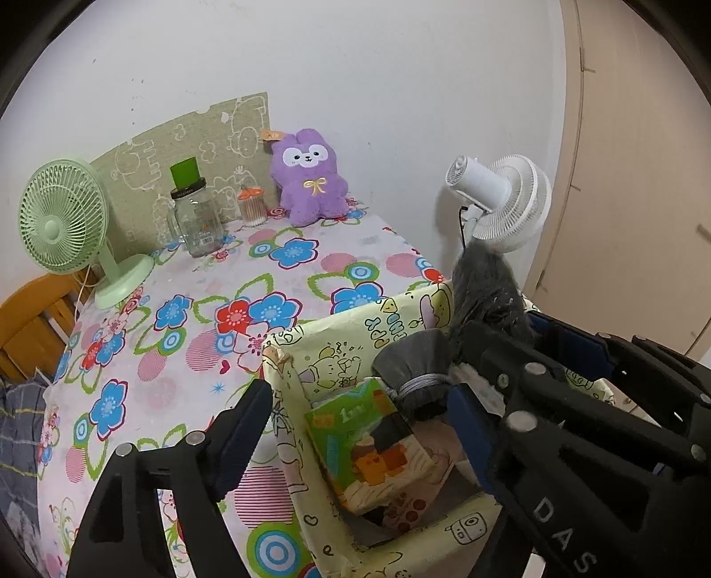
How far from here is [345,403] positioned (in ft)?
0.539

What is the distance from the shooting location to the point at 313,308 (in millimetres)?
338

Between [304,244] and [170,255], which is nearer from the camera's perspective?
[304,244]

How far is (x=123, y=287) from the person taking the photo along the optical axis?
394 millimetres

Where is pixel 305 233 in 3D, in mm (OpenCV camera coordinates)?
(-97, -141, 483)

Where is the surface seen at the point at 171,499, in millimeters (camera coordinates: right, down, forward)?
(-174, 176, 163)

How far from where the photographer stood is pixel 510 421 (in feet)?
0.171

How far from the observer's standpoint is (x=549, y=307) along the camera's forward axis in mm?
1076

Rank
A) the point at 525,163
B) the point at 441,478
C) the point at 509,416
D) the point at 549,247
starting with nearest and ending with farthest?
the point at 509,416 < the point at 441,478 < the point at 525,163 < the point at 549,247

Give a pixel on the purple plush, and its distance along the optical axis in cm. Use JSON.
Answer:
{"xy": [309, 178], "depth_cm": 47.2}

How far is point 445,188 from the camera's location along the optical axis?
2.453 feet

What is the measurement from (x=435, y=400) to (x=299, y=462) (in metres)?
0.097

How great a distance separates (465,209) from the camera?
0.640 metres

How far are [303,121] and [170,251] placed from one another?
41.8cm

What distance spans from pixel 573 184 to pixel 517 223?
58.0 cm

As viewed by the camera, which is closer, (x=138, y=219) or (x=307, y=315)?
(x=307, y=315)

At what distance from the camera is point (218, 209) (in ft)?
1.791

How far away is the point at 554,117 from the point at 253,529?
1372 millimetres
